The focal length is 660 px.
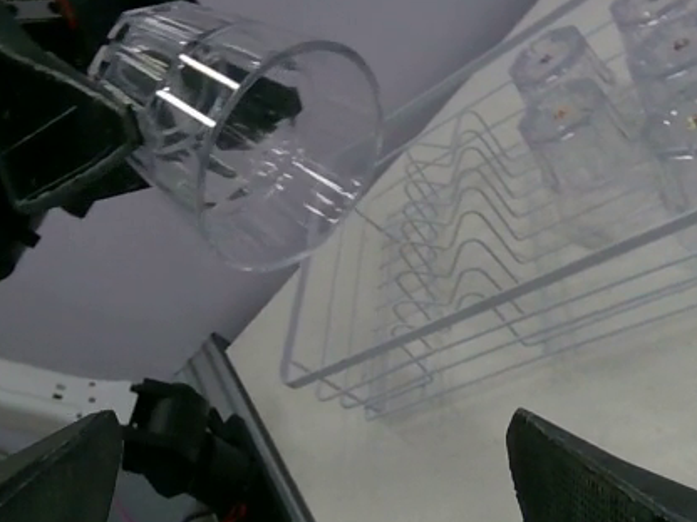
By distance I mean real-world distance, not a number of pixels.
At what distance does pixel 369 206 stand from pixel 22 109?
610 mm

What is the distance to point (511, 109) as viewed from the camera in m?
0.77

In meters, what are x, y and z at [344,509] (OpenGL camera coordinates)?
(-0.004, -0.214, -0.551)

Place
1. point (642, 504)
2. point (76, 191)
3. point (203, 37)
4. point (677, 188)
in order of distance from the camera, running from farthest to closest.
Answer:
point (677, 188) > point (76, 191) > point (203, 37) > point (642, 504)

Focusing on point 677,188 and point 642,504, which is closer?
point 642,504

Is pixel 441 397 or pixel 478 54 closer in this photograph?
pixel 441 397

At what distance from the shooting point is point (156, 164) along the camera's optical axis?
0.23 meters

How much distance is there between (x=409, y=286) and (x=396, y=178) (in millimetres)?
209

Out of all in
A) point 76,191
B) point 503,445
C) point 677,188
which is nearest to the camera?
point 76,191

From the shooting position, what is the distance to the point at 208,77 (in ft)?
0.68

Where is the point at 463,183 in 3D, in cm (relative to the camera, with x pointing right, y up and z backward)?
(12.6, 8.5, -74.5)

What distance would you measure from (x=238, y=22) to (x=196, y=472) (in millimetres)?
460

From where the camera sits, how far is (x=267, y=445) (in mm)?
666

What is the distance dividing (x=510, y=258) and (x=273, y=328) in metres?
0.33

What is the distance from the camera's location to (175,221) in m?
0.83

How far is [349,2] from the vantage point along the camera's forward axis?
2.696ft

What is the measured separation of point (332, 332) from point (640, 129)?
383 millimetres

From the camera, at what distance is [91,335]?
0.84 meters

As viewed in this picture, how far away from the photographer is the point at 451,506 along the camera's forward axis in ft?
1.58

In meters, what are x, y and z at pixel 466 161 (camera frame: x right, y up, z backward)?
(0.133, 0.112, -0.769)

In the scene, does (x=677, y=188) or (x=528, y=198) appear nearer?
(x=677, y=188)

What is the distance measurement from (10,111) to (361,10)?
631 mm

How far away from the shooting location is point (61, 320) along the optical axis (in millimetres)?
815
